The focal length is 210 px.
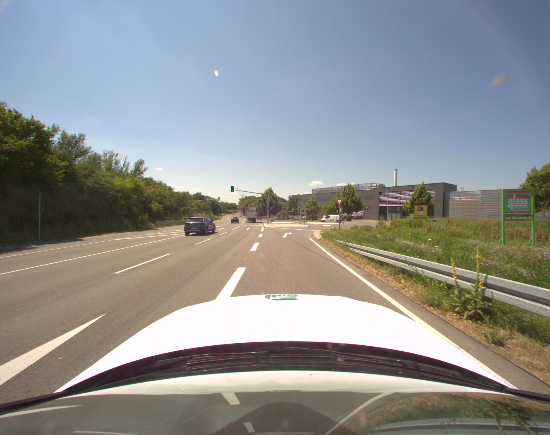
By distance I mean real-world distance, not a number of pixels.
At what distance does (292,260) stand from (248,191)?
31188mm

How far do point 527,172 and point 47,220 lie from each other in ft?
212

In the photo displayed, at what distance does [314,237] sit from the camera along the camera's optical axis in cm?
1427

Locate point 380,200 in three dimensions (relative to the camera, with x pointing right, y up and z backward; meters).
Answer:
(36.10, 5.59, -73.19)

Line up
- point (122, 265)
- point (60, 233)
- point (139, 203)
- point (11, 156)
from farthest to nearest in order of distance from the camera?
point (139, 203), point (60, 233), point (11, 156), point (122, 265)

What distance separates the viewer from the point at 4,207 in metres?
14.2

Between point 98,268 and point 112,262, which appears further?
point 112,262

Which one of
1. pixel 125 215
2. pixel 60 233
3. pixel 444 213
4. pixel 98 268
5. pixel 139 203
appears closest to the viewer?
pixel 98 268

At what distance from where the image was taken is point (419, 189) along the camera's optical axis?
4442 centimetres

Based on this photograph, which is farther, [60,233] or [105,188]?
[105,188]

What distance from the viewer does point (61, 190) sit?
18.5 m

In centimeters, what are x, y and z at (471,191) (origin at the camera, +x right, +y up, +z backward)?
(4987, 631, -5338)

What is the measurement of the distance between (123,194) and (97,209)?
3.16 metres

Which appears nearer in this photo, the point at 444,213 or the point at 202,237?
the point at 202,237

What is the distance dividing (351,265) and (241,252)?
4.57 m

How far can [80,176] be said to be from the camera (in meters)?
20.0

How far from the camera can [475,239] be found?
14154 millimetres

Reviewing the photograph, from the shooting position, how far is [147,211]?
113ft

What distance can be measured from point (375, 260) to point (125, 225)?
29.5 m

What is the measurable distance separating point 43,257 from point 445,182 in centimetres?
7523

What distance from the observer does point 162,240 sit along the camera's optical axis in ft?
44.8

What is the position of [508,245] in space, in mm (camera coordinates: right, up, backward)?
(12863, -1615, -11543)

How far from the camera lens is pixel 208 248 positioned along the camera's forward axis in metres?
10.1
